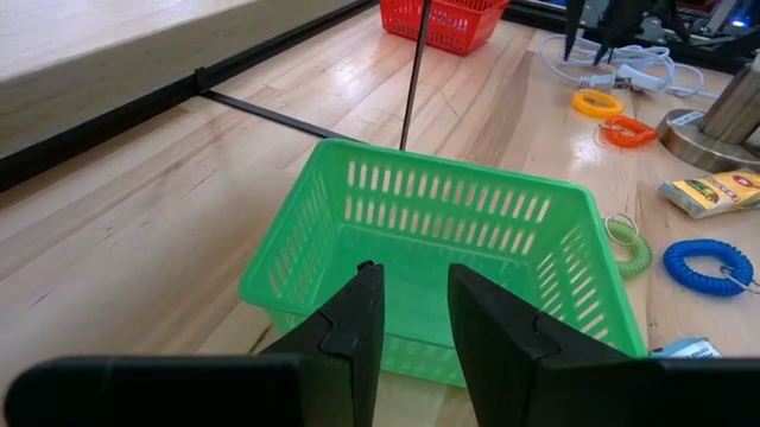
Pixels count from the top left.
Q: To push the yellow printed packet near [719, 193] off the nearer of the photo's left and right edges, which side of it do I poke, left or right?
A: left
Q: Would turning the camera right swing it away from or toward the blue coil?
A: toward
